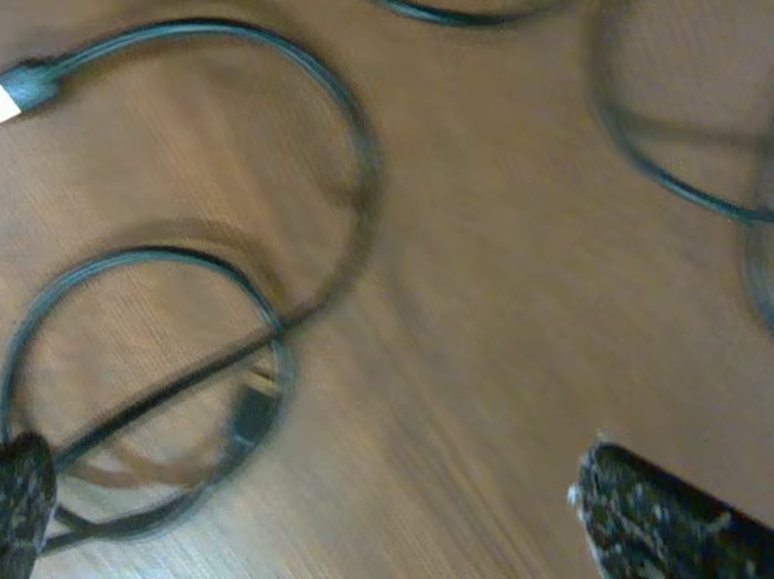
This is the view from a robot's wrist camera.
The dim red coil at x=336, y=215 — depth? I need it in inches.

I'd need a view that shows the dim red coil, and this one doesn't.

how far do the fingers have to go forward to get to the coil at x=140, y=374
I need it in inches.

4.5 inches

